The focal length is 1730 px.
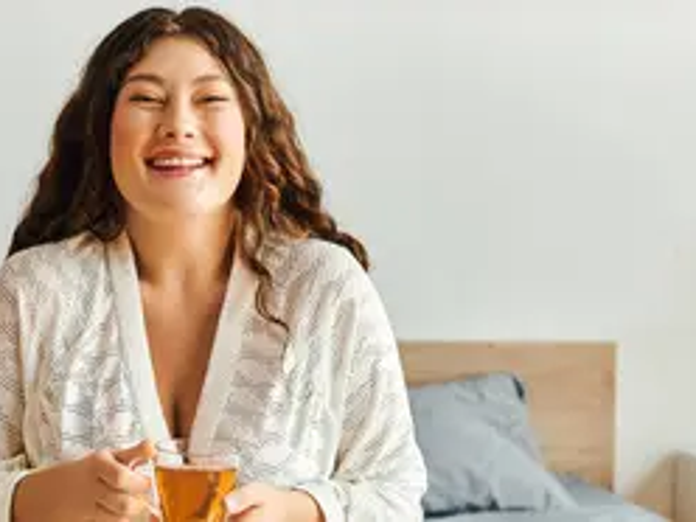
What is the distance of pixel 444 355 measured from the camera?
13.0 ft

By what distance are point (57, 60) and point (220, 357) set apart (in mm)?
2526

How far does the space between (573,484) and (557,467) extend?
11cm

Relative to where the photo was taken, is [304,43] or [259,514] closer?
[259,514]

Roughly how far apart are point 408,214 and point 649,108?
2.01ft

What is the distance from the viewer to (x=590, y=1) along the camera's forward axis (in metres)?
4.02

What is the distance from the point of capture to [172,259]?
1523mm

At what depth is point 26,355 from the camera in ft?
4.76

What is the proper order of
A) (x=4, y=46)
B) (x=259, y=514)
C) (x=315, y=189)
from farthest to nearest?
(x=4, y=46)
(x=315, y=189)
(x=259, y=514)

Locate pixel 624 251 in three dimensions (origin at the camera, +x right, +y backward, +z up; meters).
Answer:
(0.64, -4.07, 0.02)

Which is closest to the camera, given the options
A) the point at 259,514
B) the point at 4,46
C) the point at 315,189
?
the point at 259,514

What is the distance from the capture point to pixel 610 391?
403 centimetres

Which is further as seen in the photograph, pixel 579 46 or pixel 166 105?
pixel 579 46

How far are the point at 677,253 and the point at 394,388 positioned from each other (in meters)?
2.68

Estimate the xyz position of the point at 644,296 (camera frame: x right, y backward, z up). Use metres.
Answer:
(0.69, -4.08, -0.08)

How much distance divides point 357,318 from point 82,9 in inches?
98.7

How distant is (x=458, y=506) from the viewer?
3465mm

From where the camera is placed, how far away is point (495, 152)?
4.01 metres

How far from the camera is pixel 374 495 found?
1.43 metres

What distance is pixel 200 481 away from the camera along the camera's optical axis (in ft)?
3.93

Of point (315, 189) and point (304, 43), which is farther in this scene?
point (304, 43)

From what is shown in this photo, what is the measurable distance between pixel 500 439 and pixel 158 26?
7.51 ft

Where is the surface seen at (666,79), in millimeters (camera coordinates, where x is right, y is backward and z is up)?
(737, -4051, 420)
